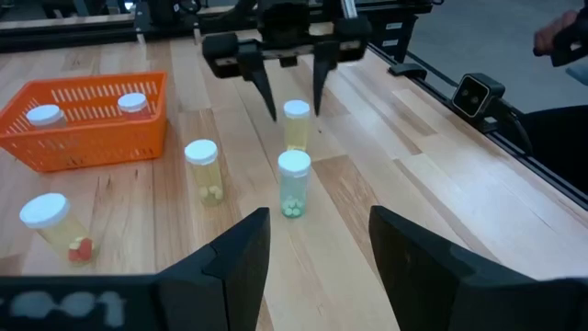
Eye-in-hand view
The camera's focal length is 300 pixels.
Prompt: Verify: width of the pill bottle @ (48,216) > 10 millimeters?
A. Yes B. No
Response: A

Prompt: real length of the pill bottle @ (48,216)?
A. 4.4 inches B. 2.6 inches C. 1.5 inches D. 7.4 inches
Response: B

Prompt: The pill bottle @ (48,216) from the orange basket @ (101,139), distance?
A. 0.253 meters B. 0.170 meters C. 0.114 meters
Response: C

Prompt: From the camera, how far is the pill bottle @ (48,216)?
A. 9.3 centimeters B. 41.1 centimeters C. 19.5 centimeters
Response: C

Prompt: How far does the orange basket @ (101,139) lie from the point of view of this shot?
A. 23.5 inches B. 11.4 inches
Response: B

